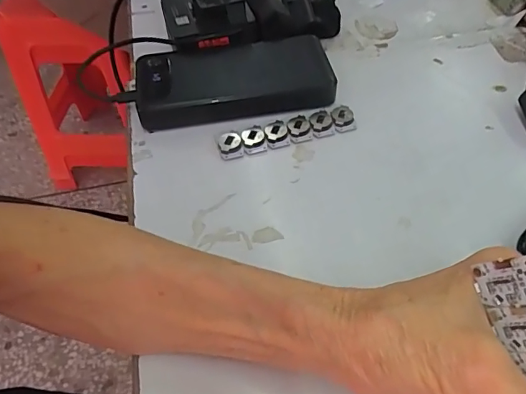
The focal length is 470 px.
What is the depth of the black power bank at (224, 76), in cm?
37.9
